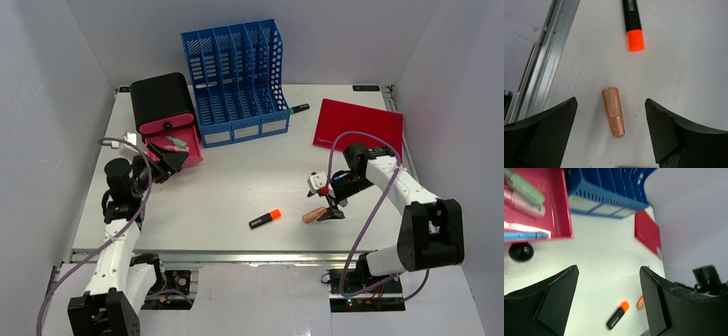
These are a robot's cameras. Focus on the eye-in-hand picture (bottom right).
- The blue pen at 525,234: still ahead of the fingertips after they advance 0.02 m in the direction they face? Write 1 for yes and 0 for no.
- 1
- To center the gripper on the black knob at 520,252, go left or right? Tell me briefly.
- Pretty sure it's left.
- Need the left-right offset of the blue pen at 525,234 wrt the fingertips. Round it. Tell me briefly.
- 0.12 m left, roughly.
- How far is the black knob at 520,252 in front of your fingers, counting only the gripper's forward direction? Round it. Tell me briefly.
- Approx. 0.04 m.
